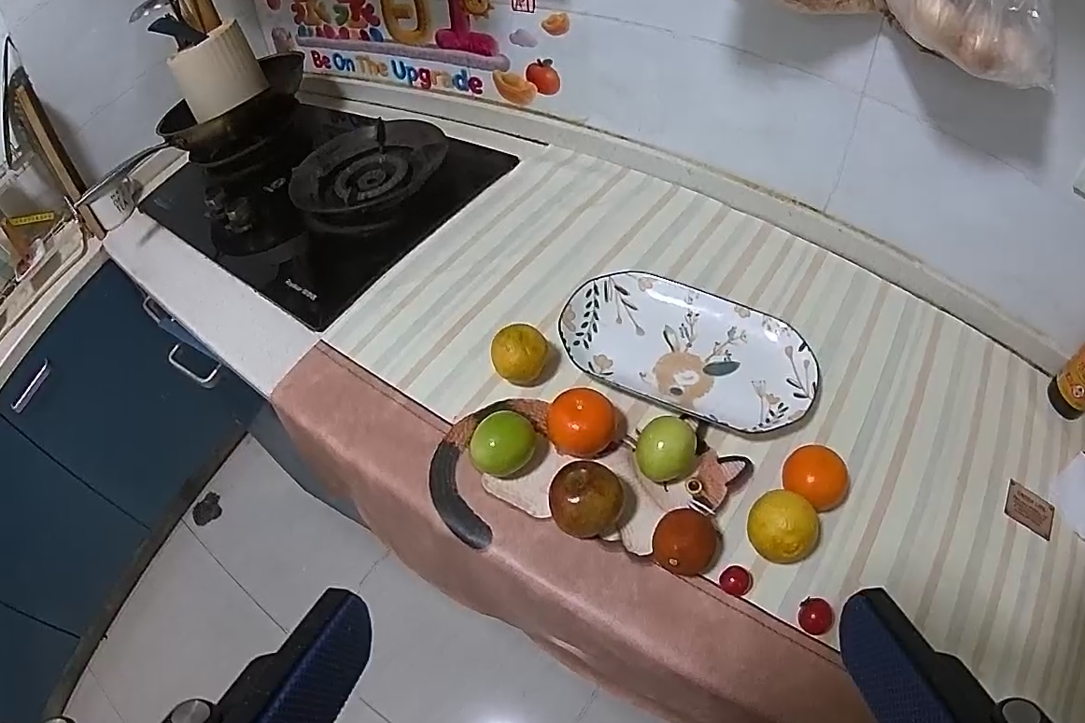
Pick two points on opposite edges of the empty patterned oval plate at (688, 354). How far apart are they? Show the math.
True size ~ 28.7 cm
Edge pixels: (562, 307), (818, 397)
Apparent size = sqrt((818 - 562)**2 + (397 - 307)**2) = 271 px
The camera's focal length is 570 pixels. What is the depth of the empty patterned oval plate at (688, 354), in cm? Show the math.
Depth = focal length * true size / apparent size = 570 * 28.7 / 271 = 60.4 cm
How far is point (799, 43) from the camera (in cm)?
51.4
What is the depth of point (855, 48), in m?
0.482
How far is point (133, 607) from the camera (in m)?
1.154
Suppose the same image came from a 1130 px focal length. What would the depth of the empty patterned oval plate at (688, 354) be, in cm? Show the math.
Depth = focal length * true size / apparent size = 1130 * 28.7 / 271 = 119.7 cm
